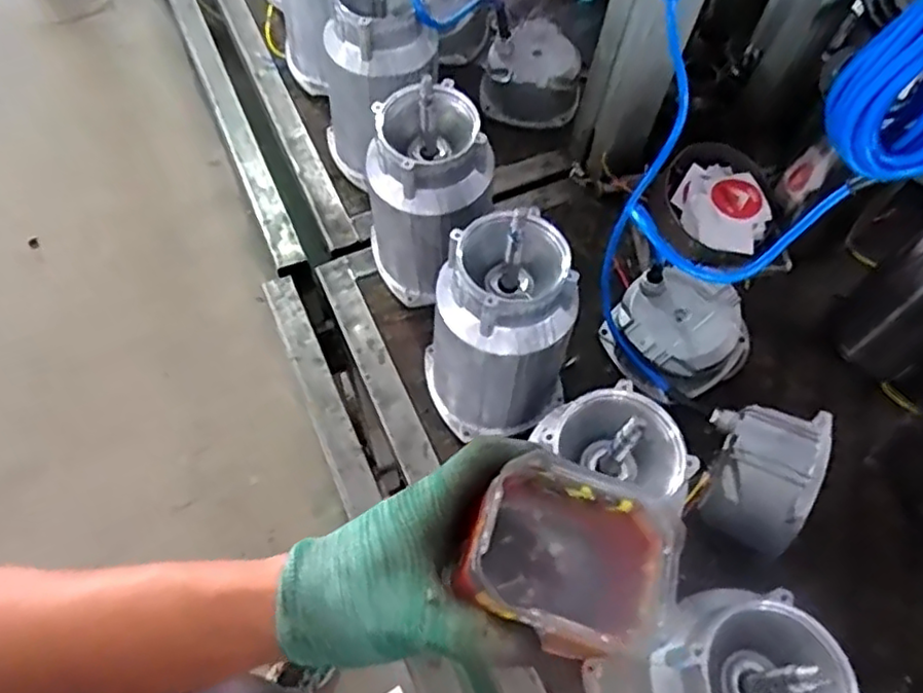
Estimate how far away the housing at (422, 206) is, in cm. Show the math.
Opposite edges: (415, 84), (432, 304)
Physical size ≈ 22.3 cm
Size in pixels = √((432 - 415)² + (304 - 84)²) = 221 px
Focal length ≈ 660 px
Distance = focal length × physical size / size in pixels = 660 × 22.3 / 221 = 66.6 cm
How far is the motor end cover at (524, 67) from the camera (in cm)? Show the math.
Opposite edges: (530, 18), (530, 128)
Physical size ≈ 14.7 cm
Size in pixels = 128 - 18 = 110 px
Distance = focal length × physical size / size in pixels = 660 × 14.7 / 110 = 88.2 cm
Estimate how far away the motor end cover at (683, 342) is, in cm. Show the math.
Opposite edges: (598, 337), (750, 337)
Physical size ≈ 15.8 cm
Size in pixels = 750 - 598 = 152 px
Distance = focal length × physical size / size in pixels = 660 × 15.8 / 152 = 68.6 cm
